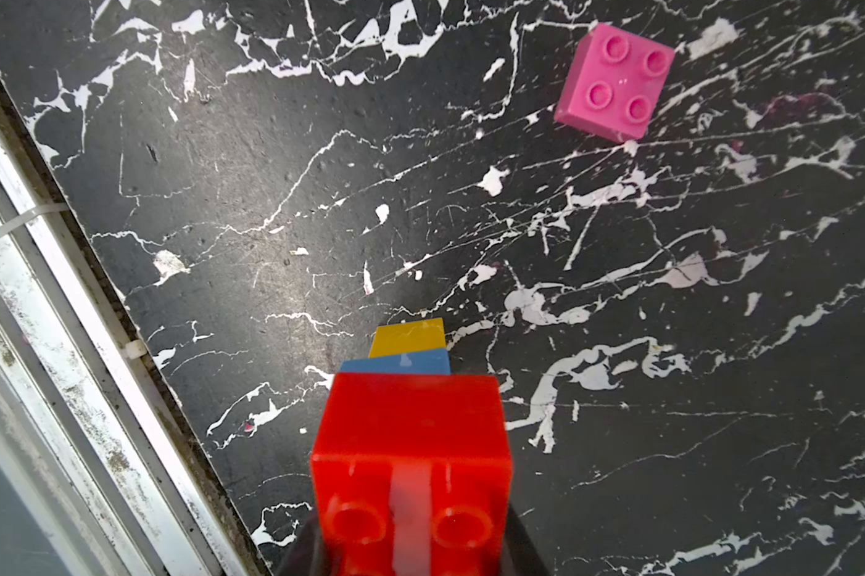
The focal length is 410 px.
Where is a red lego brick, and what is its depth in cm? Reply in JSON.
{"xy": [413, 466], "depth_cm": 6.2}
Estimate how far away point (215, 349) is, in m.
0.21
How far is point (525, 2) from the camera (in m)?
0.17
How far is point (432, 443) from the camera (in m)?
0.06
